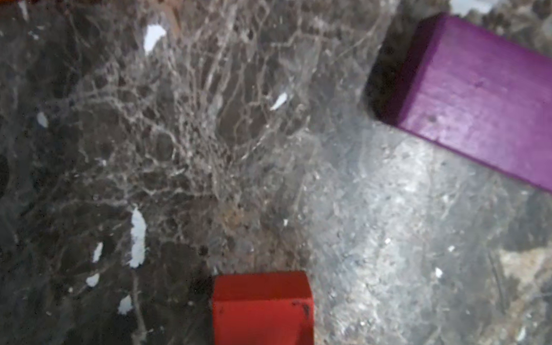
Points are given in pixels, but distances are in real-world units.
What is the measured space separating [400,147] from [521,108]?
3.1cm

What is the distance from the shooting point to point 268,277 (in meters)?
0.112

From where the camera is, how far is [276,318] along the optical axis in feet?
0.335

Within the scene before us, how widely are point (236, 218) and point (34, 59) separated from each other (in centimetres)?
7.4

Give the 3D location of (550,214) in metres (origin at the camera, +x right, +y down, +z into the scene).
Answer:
(0.086, 0.012, 0.117)

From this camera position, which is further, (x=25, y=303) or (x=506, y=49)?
(x=25, y=303)

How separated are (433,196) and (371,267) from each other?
1.12 inches

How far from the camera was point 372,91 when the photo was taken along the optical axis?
0.347 ft

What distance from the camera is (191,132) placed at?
10.5 cm

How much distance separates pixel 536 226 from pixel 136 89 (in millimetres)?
130

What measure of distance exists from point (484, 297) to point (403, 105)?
71 mm

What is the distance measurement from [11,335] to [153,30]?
106 millimetres

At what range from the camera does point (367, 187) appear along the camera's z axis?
0.367 ft

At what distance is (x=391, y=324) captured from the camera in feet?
0.401

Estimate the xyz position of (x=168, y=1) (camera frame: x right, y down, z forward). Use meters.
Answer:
(-0.030, -0.045, 0.097)

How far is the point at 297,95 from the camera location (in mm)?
105

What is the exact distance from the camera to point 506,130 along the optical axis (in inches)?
3.76

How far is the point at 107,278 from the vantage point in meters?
0.113

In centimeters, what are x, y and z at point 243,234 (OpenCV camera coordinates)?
(-1.1, 1.8, 11.3)

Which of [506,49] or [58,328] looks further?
[58,328]
